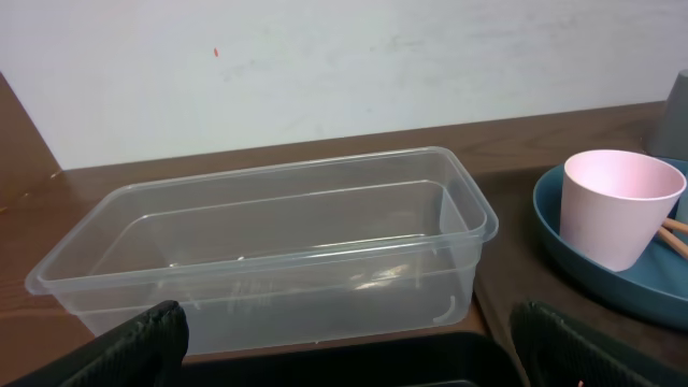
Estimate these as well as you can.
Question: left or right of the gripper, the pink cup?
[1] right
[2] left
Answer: [1]

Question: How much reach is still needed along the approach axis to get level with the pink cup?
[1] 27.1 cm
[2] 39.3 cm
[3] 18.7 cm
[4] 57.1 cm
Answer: [3]

